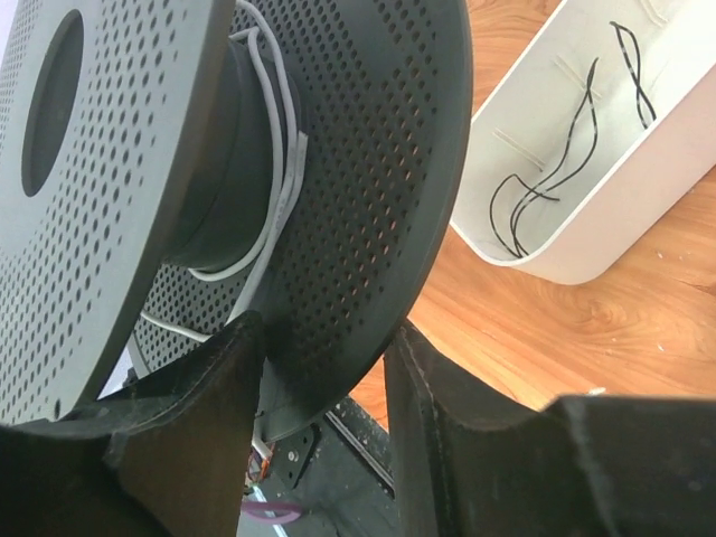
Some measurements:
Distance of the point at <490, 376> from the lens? 0.352 meters
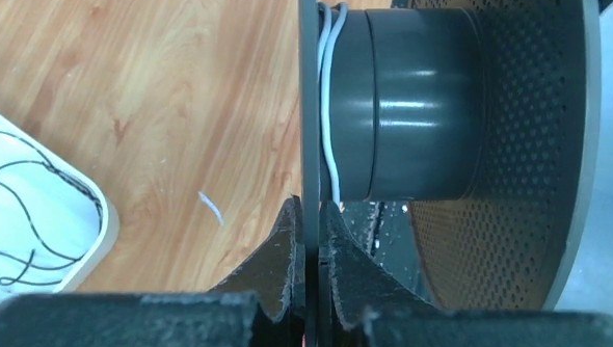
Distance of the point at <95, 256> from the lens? 0.297 meters
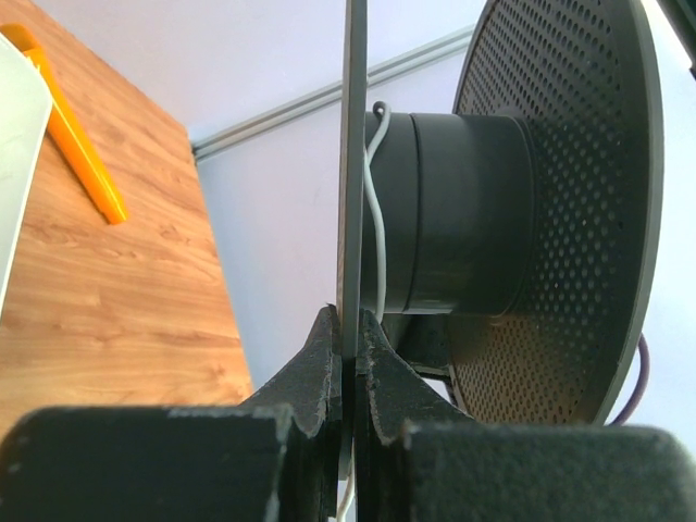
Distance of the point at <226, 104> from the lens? 0.937 meters
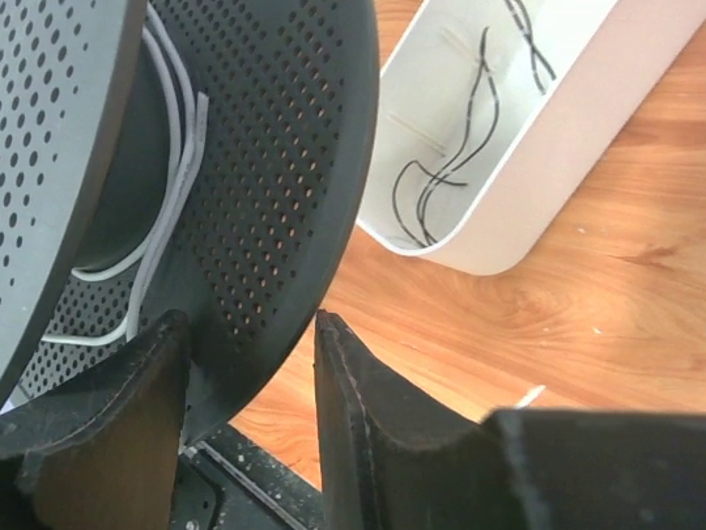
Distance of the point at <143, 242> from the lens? 0.149 meters
